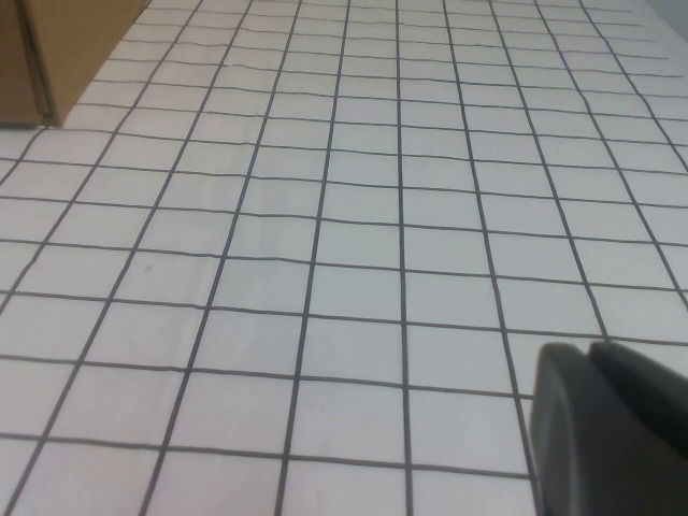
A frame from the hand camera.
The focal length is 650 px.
Input: Which is further into the scene, pixel (462, 439) or pixel (239, 134)?
A. pixel (462, 439)
B. pixel (239, 134)
Output: B. pixel (239, 134)
Input: Which is further into the scene, pixel (476, 309) or pixel (387, 195)?
A. pixel (387, 195)
B. pixel (476, 309)
Output: A. pixel (387, 195)
Input: Which is further into the scene, pixel (286, 83) or pixel (228, 296)?
A. pixel (228, 296)
B. pixel (286, 83)
Output: B. pixel (286, 83)
Input: Report the depth value at pixel (433, 175).
A. 111 centimeters
B. 42 centimeters
C. 68 centimeters
Output: B. 42 centimeters
Input: How far would I have to move to get from pixel (228, 296) to pixel (476, 309) in a straight line?
A. 3 centimeters
B. 12 centimeters
C. 6 centimeters
Output: B. 12 centimeters
